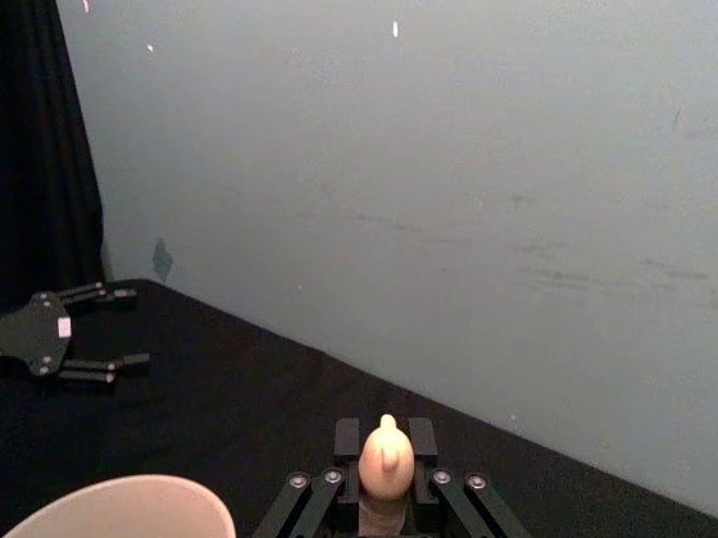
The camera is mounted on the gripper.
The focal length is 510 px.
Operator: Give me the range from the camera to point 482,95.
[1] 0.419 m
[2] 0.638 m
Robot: 1
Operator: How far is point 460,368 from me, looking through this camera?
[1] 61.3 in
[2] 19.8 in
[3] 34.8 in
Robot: 2
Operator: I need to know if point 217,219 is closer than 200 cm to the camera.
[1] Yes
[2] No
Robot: 1
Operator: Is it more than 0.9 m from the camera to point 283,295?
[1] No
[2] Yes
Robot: 1
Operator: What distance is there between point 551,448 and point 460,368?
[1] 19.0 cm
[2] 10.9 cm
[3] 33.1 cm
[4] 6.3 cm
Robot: 2
